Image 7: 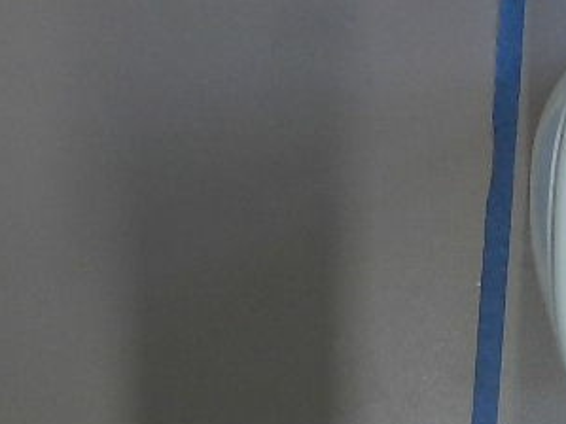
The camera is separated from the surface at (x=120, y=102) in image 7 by 36 cm.
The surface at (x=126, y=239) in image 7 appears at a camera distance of 37 cm.
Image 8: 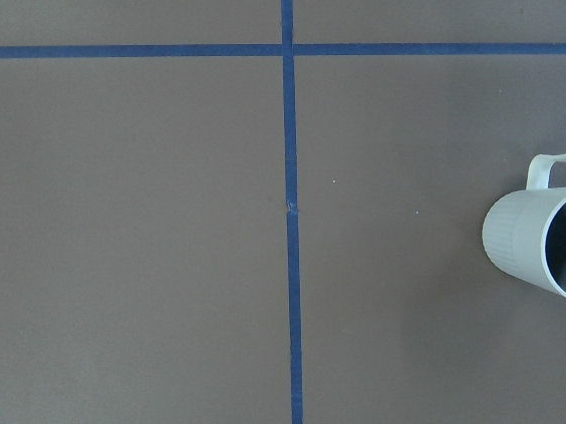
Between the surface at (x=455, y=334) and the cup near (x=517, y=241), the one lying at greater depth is the surface at (x=455, y=334).
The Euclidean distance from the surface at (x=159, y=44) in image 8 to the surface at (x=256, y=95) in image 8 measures 9 cm.
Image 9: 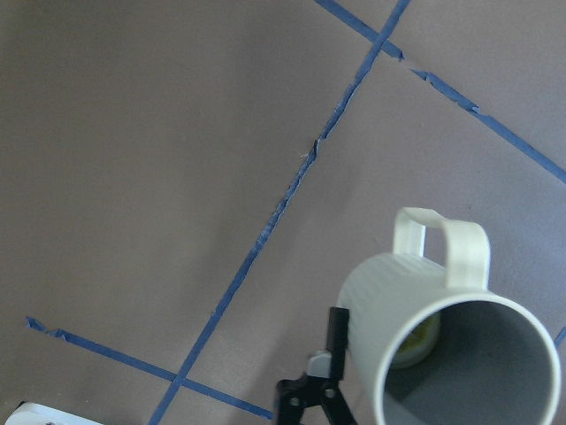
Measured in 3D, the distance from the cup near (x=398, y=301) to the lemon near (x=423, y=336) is 7 cm.
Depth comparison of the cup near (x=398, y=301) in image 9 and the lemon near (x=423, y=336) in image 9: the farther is the lemon.
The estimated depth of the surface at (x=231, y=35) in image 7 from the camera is 35 cm.
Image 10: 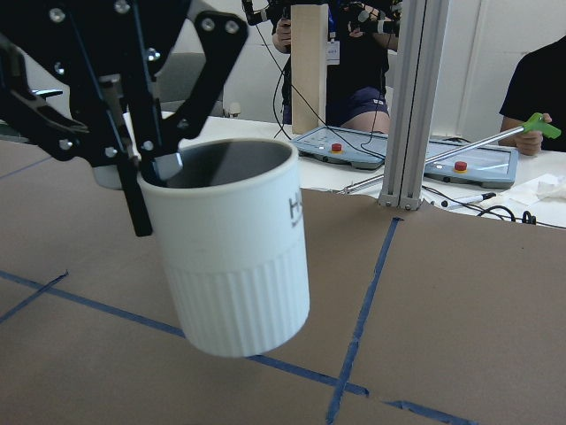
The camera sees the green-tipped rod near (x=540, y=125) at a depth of 112 cm.
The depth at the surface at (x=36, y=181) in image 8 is 40 cm.
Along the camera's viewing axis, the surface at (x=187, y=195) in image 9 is 39 cm out.
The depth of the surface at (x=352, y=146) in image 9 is 40 cm.
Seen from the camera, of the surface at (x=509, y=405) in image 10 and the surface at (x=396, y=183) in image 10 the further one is the surface at (x=396, y=183) in image 10.
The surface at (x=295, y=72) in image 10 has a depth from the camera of 130 cm.
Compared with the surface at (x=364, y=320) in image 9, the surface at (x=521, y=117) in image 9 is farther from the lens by 23 cm.
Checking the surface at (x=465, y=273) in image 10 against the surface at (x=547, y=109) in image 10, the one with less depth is the surface at (x=465, y=273) in image 10.
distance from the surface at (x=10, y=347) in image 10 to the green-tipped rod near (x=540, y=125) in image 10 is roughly 127 cm
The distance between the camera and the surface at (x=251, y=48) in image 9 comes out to 37 cm.
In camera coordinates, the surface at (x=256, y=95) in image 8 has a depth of 40 cm.
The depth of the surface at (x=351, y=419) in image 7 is 36 cm.
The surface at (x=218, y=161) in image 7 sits 36 cm from the camera.
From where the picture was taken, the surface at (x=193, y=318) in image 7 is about 37 cm away.
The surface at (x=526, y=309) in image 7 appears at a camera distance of 34 cm.
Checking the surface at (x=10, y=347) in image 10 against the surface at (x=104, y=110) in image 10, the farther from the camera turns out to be the surface at (x=10, y=347) in image 10.
